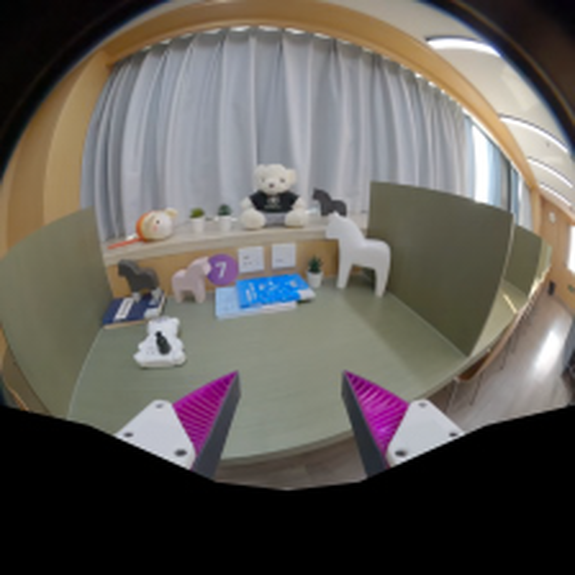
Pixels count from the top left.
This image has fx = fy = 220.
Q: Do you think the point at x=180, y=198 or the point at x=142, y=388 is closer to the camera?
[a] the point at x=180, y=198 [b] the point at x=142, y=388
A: b
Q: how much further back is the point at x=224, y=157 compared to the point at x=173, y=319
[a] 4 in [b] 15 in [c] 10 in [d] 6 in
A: b
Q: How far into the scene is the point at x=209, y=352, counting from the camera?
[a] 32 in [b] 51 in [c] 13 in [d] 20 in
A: d
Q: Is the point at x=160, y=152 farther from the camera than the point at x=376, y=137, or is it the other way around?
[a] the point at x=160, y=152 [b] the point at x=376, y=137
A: b
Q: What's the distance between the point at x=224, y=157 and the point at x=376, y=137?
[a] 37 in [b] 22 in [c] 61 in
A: a
